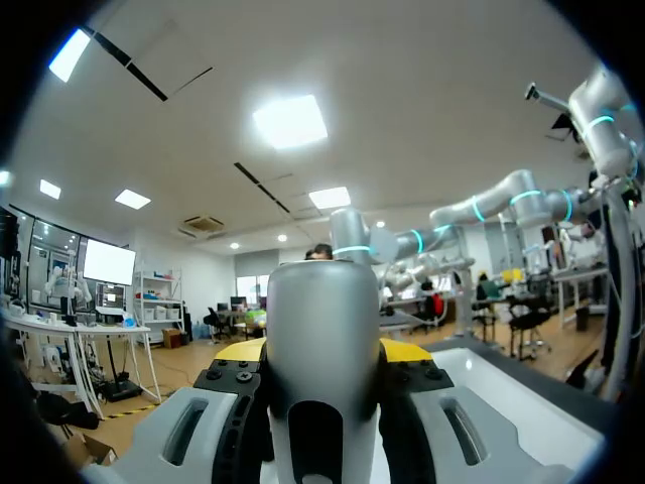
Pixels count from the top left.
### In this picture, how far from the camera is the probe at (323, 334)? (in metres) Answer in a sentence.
The probe at (323, 334) is at a depth of 0.074 metres.

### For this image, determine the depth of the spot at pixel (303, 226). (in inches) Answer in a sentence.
The spot at pixel (303, 226) sits 178.1 inches from the camera.

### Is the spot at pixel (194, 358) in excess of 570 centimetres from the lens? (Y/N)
N.

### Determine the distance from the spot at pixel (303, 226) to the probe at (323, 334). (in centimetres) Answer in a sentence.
The distance separating the spot at pixel (303, 226) and the probe at (323, 334) is roughly 450.9 centimetres.

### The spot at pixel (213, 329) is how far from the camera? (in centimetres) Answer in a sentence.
From the lens, the spot at pixel (213, 329) is about 460.2 centimetres away.

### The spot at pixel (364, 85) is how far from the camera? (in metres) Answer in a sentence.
Relative to the camera, the spot at pixel (364, 85) sits at a depth of 1.425 metres.

